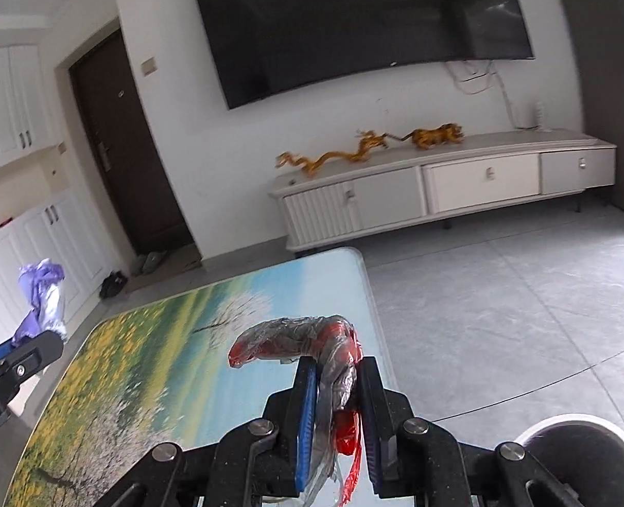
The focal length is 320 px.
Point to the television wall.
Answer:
(176,21)

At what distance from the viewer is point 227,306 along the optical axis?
474mm

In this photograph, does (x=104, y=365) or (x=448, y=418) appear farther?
(x=448, y=418)

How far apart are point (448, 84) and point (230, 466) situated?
170.3 centimetres

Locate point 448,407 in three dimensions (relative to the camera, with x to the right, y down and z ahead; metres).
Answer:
(0.334, 0.376, 0.661)

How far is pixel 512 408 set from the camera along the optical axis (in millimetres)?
587

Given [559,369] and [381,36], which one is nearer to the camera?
[559,369]

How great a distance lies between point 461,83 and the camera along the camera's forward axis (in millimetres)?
1312

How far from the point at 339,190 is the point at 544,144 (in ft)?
3.339

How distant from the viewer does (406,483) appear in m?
0.061

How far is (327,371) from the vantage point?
111 millimetres

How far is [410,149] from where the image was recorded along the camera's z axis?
136.4cm

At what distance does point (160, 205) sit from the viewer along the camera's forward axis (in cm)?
232.5

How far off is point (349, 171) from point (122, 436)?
1.206m

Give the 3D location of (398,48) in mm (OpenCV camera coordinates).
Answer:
(375, -972, 1219)

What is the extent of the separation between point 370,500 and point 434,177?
1299mm

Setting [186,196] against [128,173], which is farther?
[128,173]

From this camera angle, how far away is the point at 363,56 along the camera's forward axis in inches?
49.21
